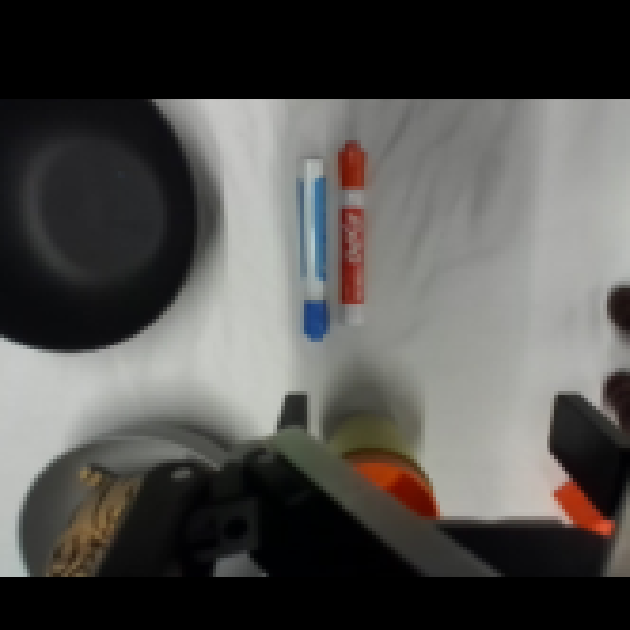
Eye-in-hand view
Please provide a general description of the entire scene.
The scene shows a pale surface viewed from above, on which several everyday items have been placed, including two markers, a black round pan or bowl, and a grey round container holding a brown patterned object. Dark parts of a gripper extend across the lower portion of the view, near a yellowish and orange item. Two dark rounded objects are partly visible at the right edge.
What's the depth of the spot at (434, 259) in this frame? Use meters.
0.322 metres from the camera.
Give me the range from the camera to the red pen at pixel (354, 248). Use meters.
The red pen at pixel (354, 248) sits about 0.319 metres away.
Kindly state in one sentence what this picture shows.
The picture shows an overhead view, taken from beside a dark gripper, of markers, round vessels and other small items on a light surface.
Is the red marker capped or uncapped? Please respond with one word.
Capped
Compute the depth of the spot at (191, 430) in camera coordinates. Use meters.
About 0.358 metres.
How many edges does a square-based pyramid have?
Eight edges
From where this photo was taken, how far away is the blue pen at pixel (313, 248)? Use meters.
I'd say 0.322 metres.
